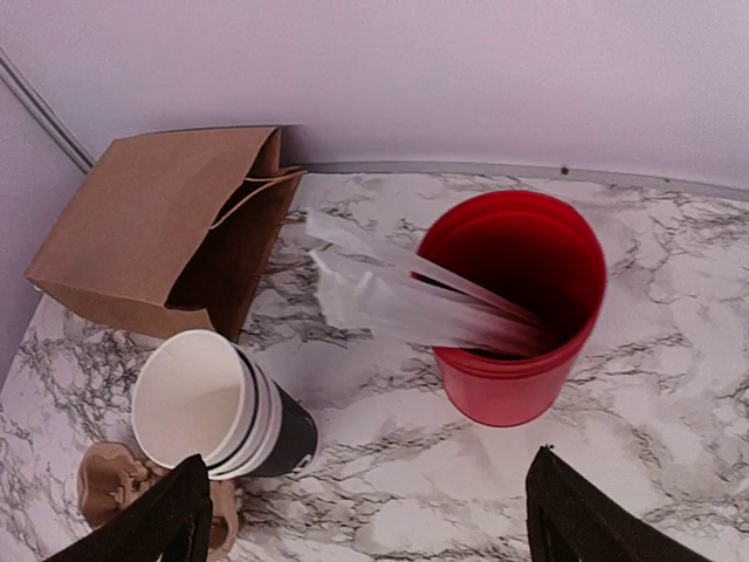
1. Because of the takeout coffee cup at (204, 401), which side of the frame is the safe lane, left or right?
Right
2. If this image were spun half a turn, would the gripper appear right of the takeout coffee cup?
No
